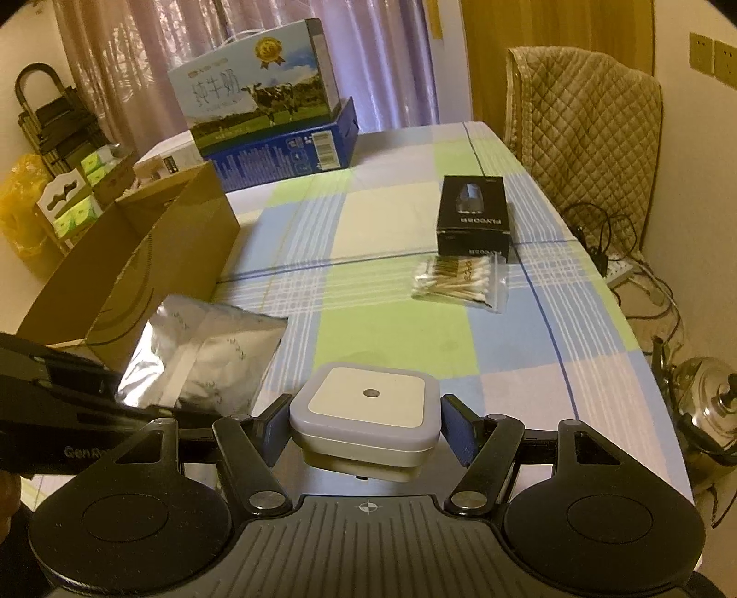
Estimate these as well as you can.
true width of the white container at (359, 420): 0.049 m
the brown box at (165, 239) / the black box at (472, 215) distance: 0.339 m
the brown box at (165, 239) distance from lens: 0.323 m
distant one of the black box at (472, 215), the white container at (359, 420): the black box
